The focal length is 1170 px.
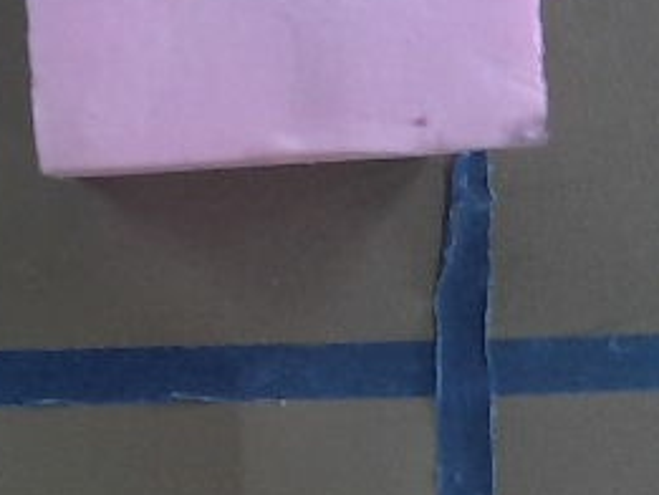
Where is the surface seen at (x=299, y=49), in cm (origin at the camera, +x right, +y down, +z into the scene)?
(-0.4, -2.4, 14.1)

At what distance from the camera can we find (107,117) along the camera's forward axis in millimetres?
138

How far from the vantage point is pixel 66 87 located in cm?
13.7

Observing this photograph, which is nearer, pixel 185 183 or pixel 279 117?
pixel 279 117

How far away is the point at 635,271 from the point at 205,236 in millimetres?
74

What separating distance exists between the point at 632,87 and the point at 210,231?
3.00 inches

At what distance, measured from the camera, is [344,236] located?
0.203m

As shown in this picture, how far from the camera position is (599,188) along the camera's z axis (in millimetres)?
209

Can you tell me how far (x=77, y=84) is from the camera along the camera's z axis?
5.41 inches

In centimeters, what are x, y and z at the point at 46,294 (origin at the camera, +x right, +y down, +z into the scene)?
(-4.8, 0.8, 19.5)

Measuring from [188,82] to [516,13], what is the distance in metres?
0.040

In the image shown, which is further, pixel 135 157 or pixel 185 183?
pixel 185 183

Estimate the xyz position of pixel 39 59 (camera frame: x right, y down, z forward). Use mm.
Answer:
(-34, -22, 137)

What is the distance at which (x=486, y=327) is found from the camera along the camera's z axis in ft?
0.679

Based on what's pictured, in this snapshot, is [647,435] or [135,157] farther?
[647,435]

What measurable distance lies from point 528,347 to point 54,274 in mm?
82

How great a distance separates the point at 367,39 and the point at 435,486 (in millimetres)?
93

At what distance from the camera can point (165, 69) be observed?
139mm

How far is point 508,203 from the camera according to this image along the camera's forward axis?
20.7 cm

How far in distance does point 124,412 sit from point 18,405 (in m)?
0.018

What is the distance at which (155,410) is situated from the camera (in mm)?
199
